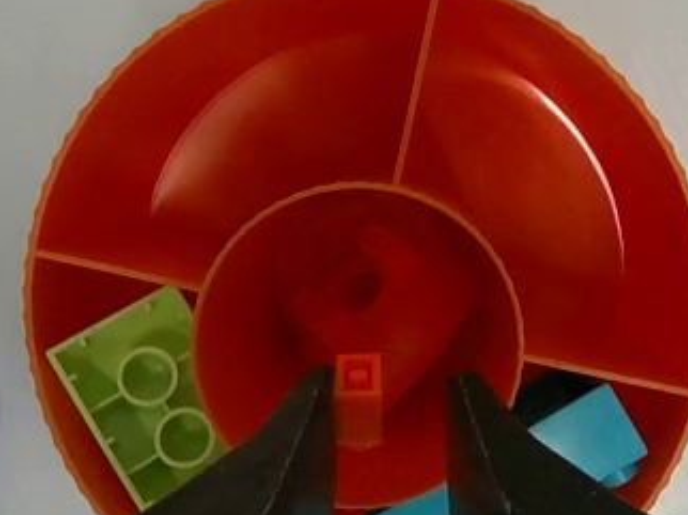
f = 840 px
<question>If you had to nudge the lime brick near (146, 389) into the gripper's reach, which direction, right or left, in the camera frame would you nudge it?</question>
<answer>right</answer>
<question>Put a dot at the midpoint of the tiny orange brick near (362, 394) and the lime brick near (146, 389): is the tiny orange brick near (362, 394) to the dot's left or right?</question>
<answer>right</answer>
